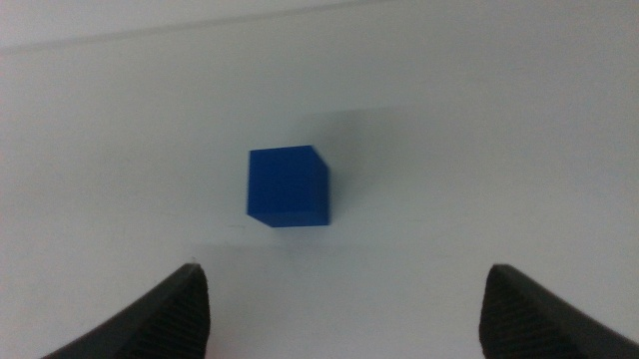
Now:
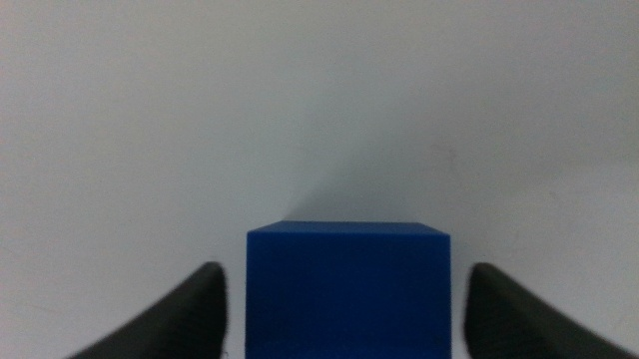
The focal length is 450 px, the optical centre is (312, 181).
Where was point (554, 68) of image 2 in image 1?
[381, 102]
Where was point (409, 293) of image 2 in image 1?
[294, 165]
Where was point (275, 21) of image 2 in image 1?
[270, 94]
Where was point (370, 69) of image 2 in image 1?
[307, 109]
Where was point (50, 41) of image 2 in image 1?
[185, 110]
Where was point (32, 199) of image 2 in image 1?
[174, 169]
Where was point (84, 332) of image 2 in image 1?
[190, 219]
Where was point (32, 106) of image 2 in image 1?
[177, 134]
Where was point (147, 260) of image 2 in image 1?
[216, 189]
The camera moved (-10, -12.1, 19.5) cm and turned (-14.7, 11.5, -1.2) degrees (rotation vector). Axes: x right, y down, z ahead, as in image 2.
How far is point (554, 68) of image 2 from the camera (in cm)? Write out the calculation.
Match in image 1: (381, 102)
Lens distortion: small
Corrected for the turn = (381, 102) rotated by (14.7, -11.5, 1.2) degrees = (295, -24)
Shift in x = 295 − 554 = -259 px
Pixels from centre = 295 − 312 = -17 px
Depth = (focal length × move right − pixels from centre × move ahead) ÷ shift = (450 × (-10) − (-17) × 19.5) ÷ (-259) = (-4500 − (-331.5)) ÷ (-259) = -4168.5 ÷ (-259) = 16.1 cm
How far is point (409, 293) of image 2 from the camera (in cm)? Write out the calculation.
Match in image 1: (294, 165)
Lens distortion: small
Corrected for the turn = (294, 165) rotated by (14.7, -11.5, 1.2) degrees = (200, 42)
Shift in y = 42 − 293 = -251 px
Pixels from centre = 42 − 181 = -139 px
Depth = (focal length × move down − pixels from centre × move ahead) ÷ shift = (450 × (-12.1) − (-139) × 19.5) ÷ (-251) = (-5445 − (-2710.5)) ÷ (-251) = -2734.5 ÷ (-251) = 10.9 cm
